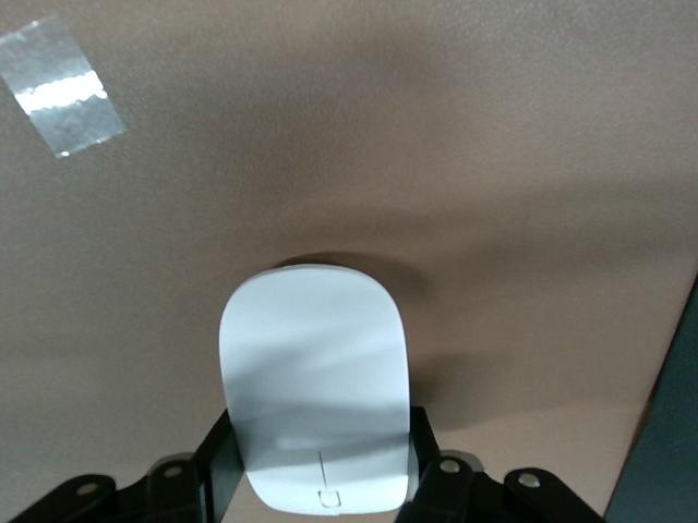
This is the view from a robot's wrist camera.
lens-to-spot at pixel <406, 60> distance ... 4.2 inches
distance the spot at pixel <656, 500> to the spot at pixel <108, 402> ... 9.0 inches
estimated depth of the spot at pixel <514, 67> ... 4.2 inches
